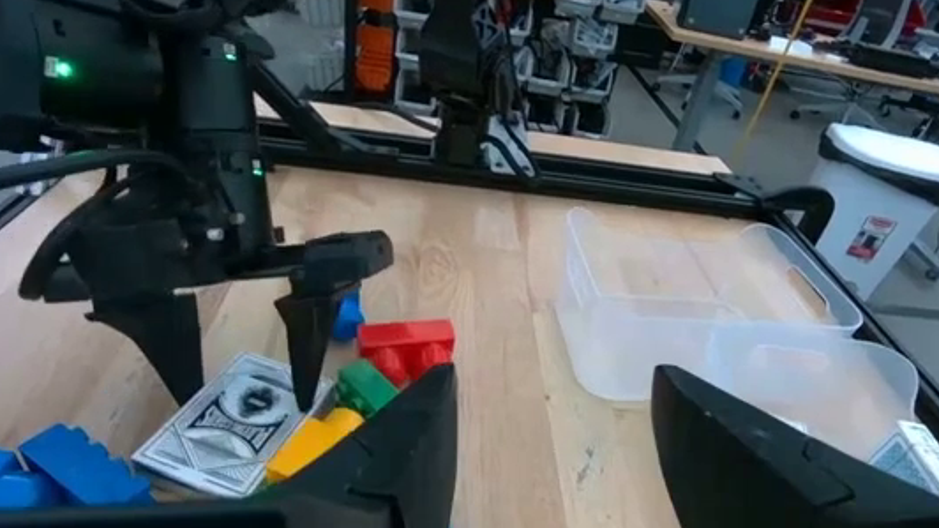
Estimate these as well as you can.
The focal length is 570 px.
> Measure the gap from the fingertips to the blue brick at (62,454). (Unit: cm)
Around 28.4 centimetres
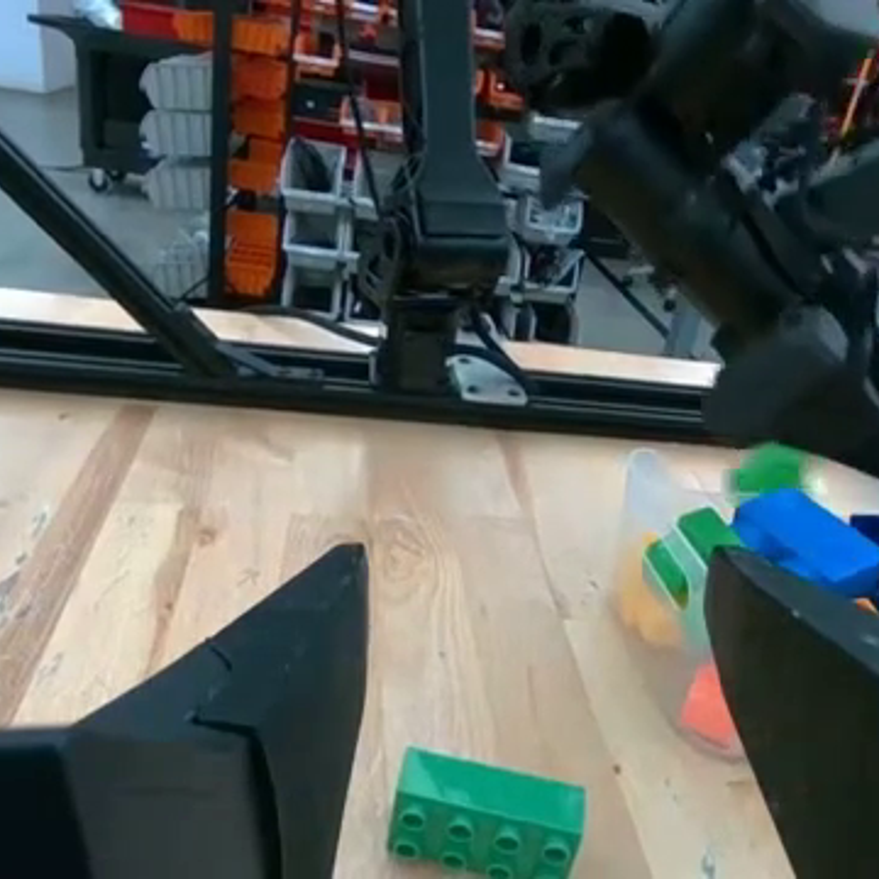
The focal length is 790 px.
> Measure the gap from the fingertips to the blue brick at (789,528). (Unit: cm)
Around 25.8 centimetres
